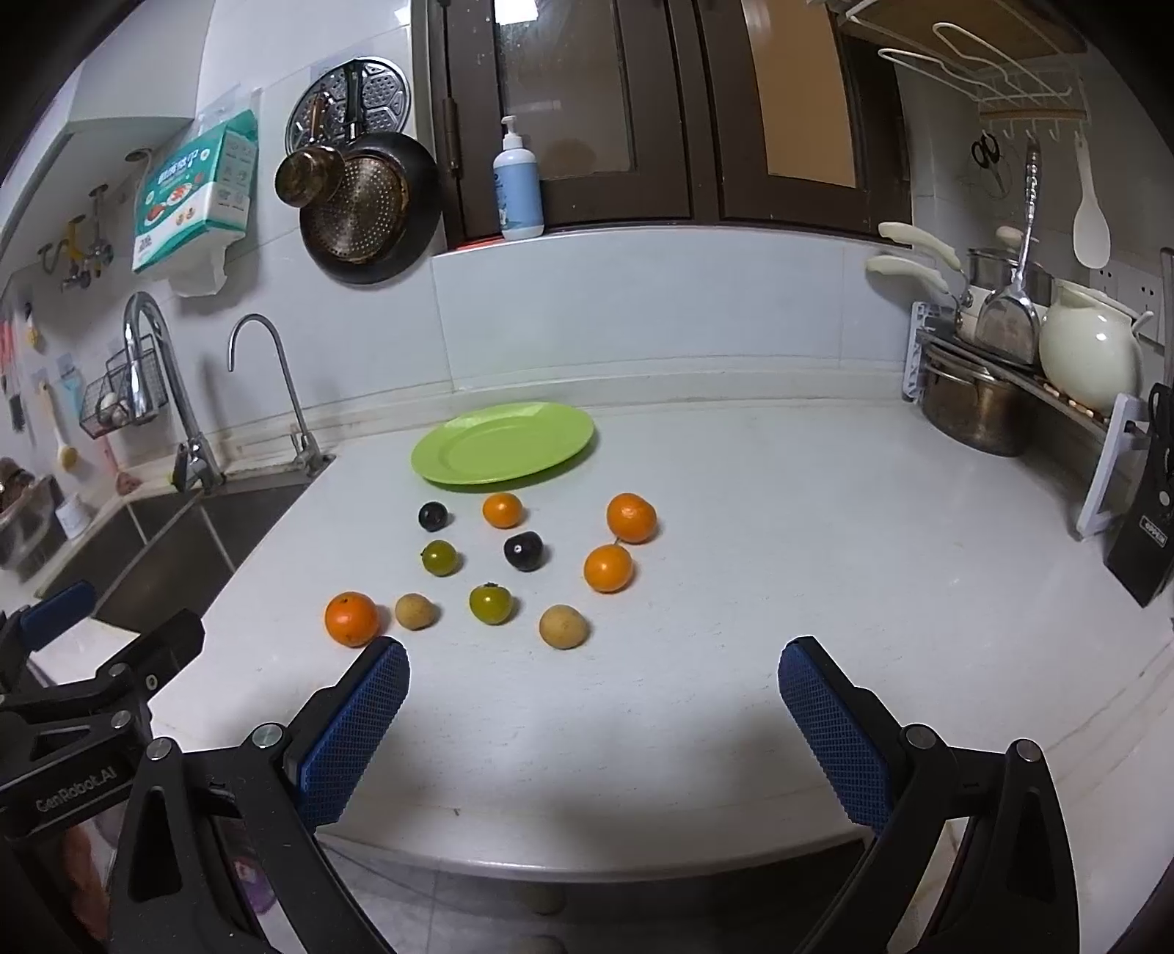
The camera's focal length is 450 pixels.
(1) Which direction, left or right, would a camera pan that heads away from the pot located at (x=976, y=411)?
Solution: Left
(2) Which side of centre would the largest appear on in a copy of this photo wrongly mirrored left-to-right twice, right or left?
Solution: Left
(3) If the tan fruit located at (x=563, y=627) were moved slightly rightward in the frame, would it get farther from the largest in the image?
Solution: Yes
